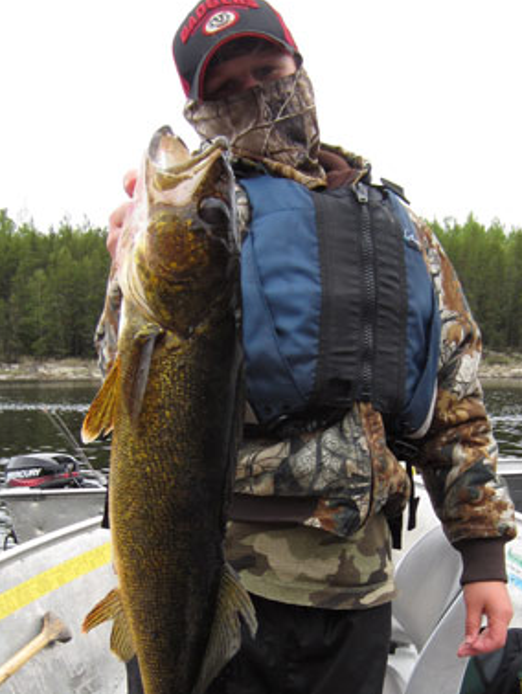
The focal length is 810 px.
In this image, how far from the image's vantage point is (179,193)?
1.82m

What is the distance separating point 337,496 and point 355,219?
2.34 ft

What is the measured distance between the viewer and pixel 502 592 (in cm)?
216

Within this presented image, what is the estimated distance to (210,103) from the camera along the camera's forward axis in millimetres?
2294

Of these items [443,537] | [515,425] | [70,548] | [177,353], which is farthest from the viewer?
[515,425]

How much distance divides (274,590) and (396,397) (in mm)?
575

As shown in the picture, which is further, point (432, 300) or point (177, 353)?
point (432, 300)

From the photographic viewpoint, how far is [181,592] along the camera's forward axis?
1857mm

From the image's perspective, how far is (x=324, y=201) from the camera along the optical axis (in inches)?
83.9

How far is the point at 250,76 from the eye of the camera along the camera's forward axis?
7.38 ft

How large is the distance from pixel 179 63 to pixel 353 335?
0.88 metres

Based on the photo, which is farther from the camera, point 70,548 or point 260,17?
point 70,548

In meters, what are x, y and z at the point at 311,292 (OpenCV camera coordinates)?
(0.13, -0.13, 2.01)

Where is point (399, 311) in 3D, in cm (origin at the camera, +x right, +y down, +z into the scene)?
(35, -9, 207)

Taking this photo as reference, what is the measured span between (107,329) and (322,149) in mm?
853

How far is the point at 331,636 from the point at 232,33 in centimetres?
154

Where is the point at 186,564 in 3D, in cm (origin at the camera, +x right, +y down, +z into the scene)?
(-17, 51, 185)

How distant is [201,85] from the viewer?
225 cm

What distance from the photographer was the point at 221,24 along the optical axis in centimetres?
217

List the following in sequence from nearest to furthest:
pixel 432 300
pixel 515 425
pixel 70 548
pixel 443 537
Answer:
pixel 432 300 < pixel 443 537 < pixel 70 548 < pixel 515 425

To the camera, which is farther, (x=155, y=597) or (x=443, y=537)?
(x=443, y=537)

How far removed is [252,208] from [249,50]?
43 centimetres

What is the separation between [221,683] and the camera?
200 centimetres
